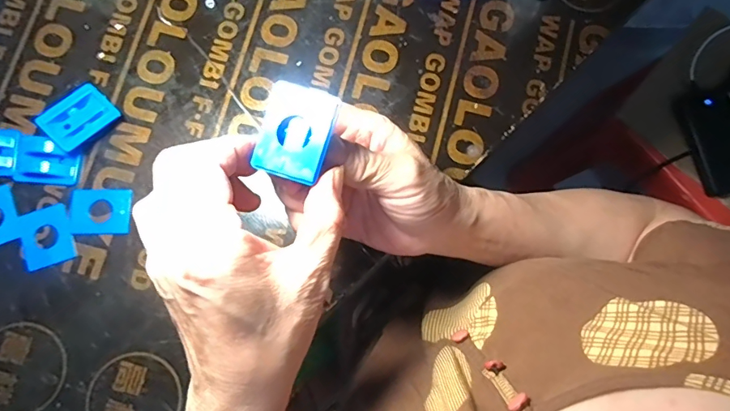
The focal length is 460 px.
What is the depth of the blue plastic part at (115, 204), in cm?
33.0
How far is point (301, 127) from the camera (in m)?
0.222
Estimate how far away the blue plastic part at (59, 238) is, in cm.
32.6
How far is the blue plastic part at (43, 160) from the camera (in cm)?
33.0
